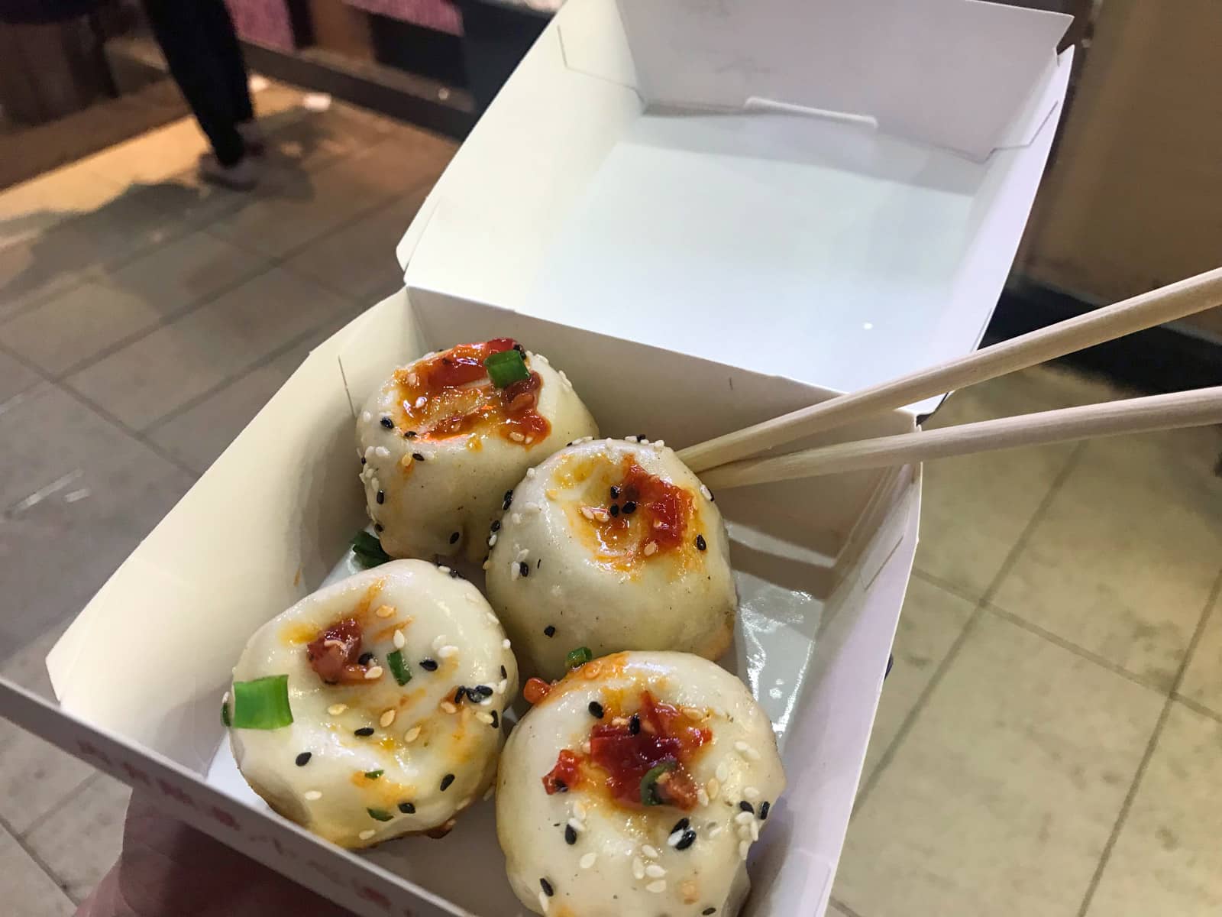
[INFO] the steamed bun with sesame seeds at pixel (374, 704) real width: 2.2 inches.
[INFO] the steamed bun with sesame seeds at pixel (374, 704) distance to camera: 8.8 inches.
